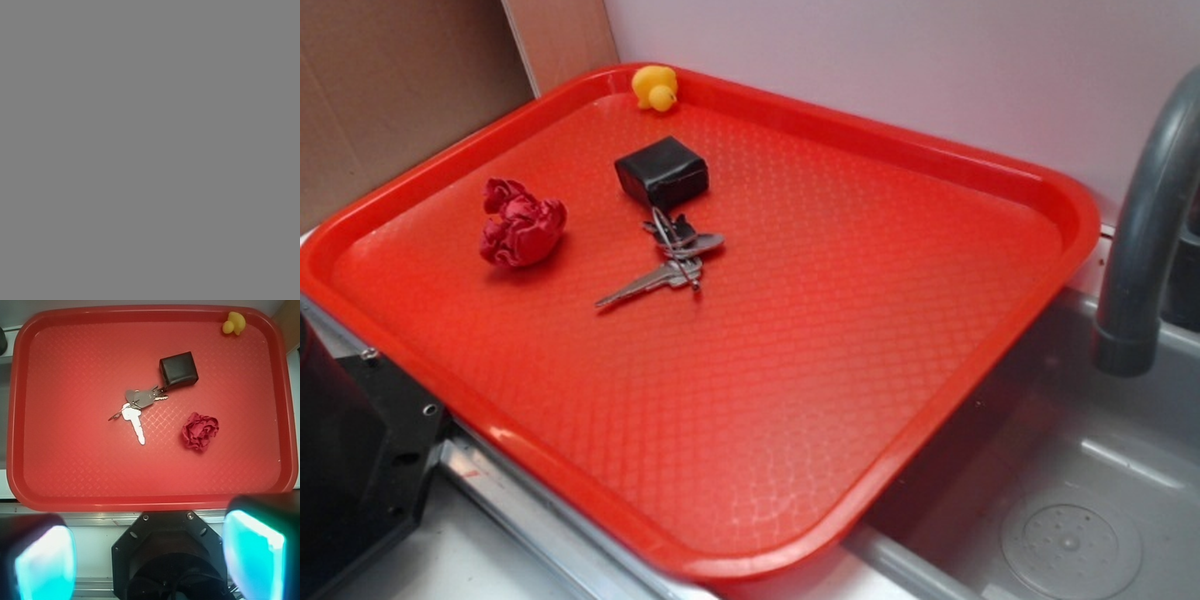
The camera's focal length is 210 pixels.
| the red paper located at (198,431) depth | 25.7 cm |
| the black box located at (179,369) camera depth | 29.1 cm |
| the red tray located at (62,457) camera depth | 29.5 cm |
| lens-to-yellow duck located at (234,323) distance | 30.6 cm |
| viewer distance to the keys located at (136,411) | 30.1 cm |
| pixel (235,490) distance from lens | 29.6 cm |
